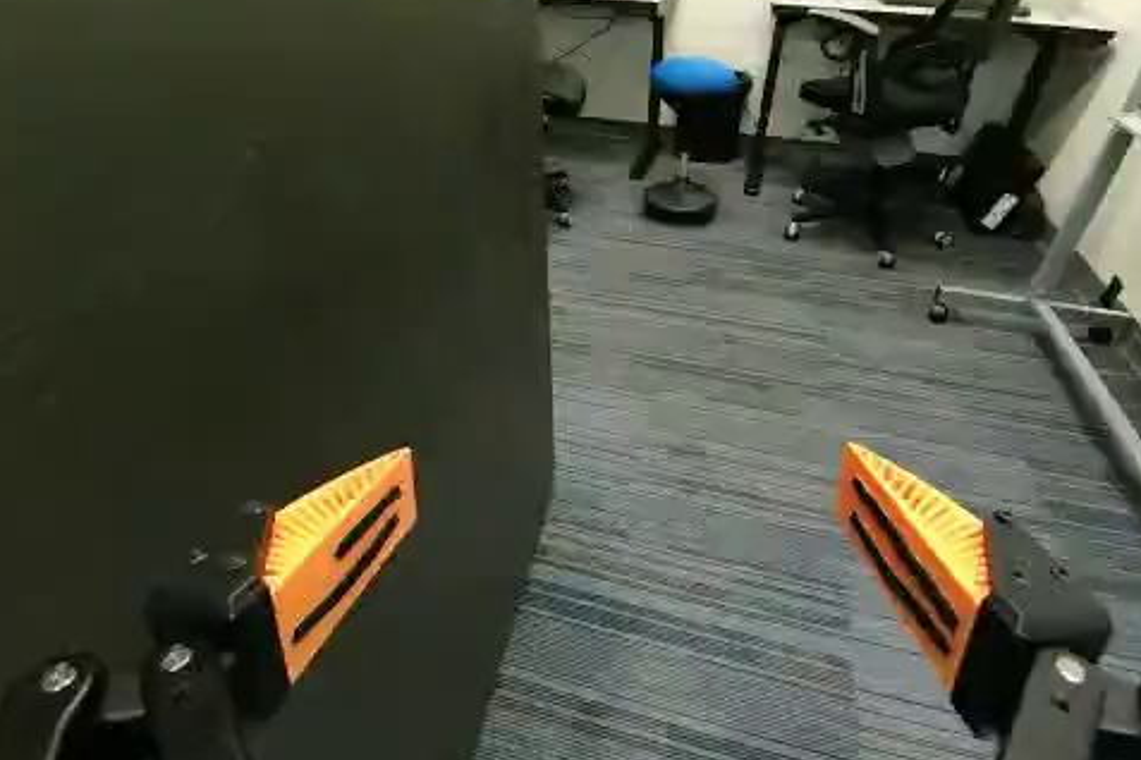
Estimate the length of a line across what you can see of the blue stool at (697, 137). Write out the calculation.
Real size ≈ 62.0 cm
Edge pixels: (692, 223), (702, 59)
Size in the image = sqrt((702 - 692)^2 + (223 - 59)^2) = 164 px
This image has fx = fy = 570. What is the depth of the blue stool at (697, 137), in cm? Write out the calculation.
Distance = focal length * real size / size in the image = 570 * 62.0 / 164 = 215.5 cm
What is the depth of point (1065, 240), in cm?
165.7
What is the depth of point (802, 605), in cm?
108.0
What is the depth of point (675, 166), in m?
2.95
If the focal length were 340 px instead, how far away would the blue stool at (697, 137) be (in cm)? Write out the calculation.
Distance = focal length * real size / size in the image = 340 * 62.0 / 164 = 128.5 cm
